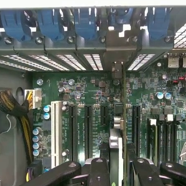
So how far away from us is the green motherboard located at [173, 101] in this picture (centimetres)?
20.1cm
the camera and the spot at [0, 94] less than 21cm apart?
yep
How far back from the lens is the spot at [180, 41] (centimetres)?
14.3cm
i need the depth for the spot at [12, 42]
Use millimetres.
108mm
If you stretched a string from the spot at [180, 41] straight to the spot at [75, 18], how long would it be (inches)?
4.1in
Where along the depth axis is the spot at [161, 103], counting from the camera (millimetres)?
203mm
